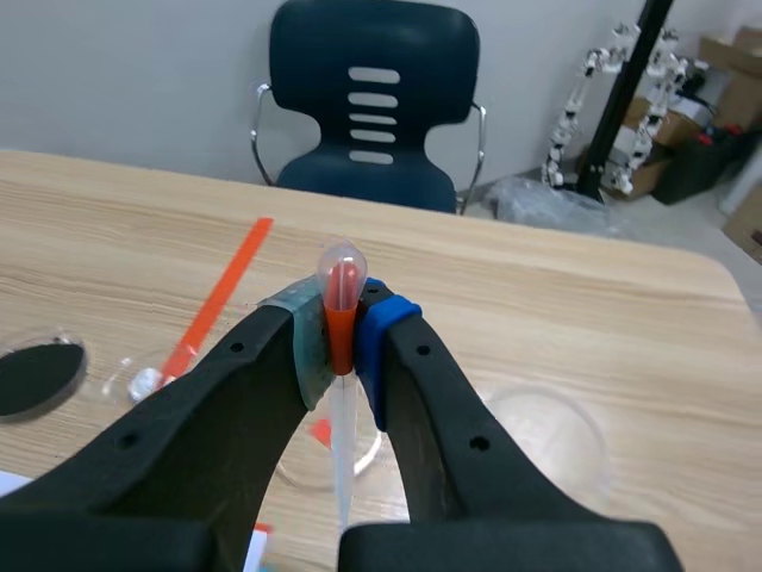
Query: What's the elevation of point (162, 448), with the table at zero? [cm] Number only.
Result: 28.2
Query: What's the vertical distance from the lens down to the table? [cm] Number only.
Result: 34.2
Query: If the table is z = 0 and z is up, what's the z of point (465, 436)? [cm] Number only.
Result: 28.0
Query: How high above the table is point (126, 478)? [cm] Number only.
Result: 28.4
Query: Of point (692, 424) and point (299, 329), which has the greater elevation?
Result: point (299, 329)
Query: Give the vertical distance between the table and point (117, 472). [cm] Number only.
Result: 28.3
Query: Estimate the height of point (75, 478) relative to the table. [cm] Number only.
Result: 28.3
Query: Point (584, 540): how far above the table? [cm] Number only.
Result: 29.3
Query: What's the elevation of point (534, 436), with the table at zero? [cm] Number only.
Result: 0.0
